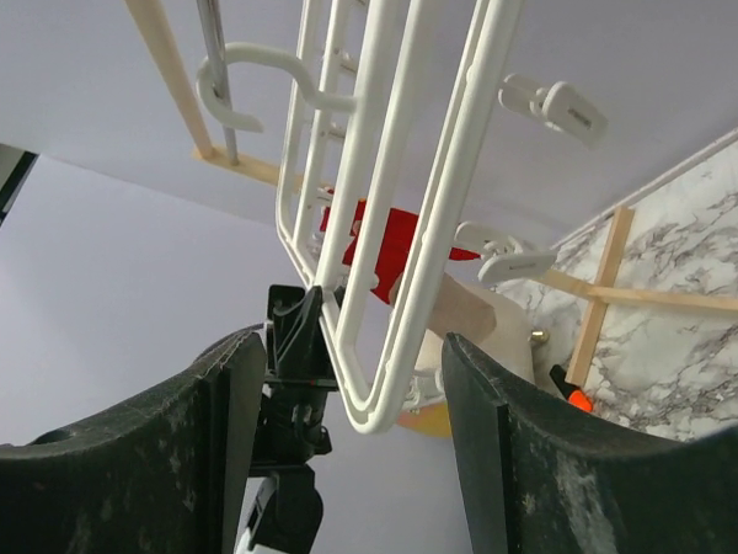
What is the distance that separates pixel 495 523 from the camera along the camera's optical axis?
8.6 cm

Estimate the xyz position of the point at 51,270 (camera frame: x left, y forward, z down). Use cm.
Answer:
(54.5, 81.8, -1.2)

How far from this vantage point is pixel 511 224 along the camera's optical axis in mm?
857

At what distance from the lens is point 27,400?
74.2 cm

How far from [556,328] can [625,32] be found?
1.495ft

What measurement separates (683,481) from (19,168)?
3.432 m

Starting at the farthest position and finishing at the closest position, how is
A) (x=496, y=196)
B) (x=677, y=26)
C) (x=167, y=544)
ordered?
(x=496, y=196) → (x=677, y=26) → (x=167, y=544)

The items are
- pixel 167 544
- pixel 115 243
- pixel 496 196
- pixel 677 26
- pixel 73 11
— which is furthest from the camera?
pixel 115 243

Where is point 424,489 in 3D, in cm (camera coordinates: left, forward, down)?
(-10.3, 87.7, 39.0)

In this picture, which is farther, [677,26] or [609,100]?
[609,100]

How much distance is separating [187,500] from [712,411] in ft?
1.941

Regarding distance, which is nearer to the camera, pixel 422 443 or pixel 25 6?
pixel 25 6

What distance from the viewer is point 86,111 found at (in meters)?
0.731

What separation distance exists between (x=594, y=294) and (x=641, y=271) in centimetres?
6.9

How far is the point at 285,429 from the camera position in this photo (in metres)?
0.452

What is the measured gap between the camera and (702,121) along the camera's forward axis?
595mm

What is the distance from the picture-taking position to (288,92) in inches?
24.60

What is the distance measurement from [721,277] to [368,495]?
24.89 inches

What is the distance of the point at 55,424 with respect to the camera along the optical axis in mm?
741

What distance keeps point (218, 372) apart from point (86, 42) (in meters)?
0.671

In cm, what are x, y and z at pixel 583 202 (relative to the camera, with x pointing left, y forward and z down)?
(-34.3, 76.9, -11.9)

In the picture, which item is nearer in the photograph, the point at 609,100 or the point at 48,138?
the point at 609,100

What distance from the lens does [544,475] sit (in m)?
0.062
